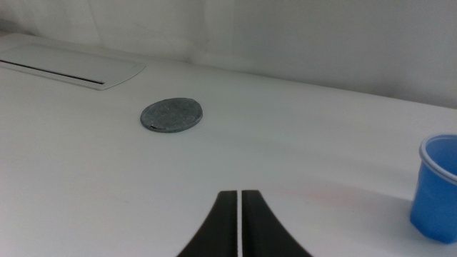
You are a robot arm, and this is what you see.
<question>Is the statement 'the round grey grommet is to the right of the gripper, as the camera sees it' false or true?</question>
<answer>false</answer>
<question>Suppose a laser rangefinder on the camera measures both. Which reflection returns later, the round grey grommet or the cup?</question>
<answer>the round grey grommet</answer>
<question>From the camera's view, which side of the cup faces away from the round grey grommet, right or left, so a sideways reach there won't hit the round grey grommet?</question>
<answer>right</answer>
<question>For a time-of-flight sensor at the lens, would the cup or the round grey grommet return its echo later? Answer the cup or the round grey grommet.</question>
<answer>the round grey grommet</answer>
